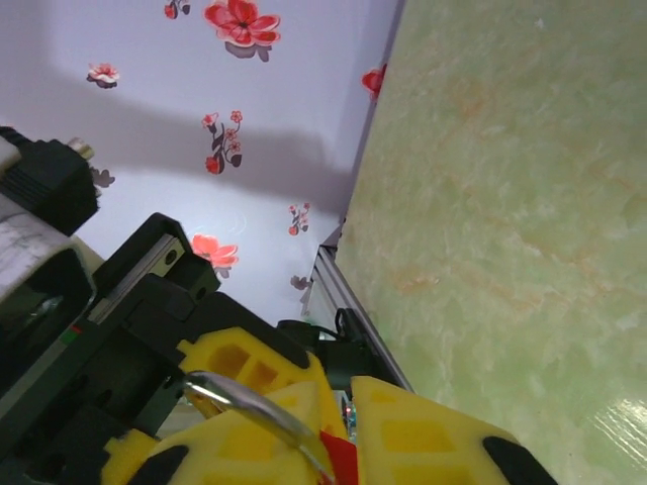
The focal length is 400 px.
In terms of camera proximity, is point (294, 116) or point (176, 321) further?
point (294, 116)

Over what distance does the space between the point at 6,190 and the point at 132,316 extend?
0.057m

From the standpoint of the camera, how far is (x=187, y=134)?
666mm

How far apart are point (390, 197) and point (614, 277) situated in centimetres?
32.0

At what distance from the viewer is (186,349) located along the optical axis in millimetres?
115

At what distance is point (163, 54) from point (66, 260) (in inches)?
25.68

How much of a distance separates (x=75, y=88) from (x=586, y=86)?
67.4 cm

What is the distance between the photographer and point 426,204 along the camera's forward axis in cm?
44.5

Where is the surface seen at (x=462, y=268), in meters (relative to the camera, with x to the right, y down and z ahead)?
(0.128, 0.023, 0.368)

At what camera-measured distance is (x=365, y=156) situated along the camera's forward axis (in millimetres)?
636

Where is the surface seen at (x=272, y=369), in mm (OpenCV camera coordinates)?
(-16, 38, 120)

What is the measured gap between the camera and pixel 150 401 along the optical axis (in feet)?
0.406

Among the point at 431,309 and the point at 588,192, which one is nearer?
the point at 588,192

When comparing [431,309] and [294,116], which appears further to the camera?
[294,116]

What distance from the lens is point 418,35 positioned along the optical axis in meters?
0.523

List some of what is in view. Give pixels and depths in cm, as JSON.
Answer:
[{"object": "shackle", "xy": [254, 404], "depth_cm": 7.2}]

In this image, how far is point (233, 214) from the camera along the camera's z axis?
73.5 cm

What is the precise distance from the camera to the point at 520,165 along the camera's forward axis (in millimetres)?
318
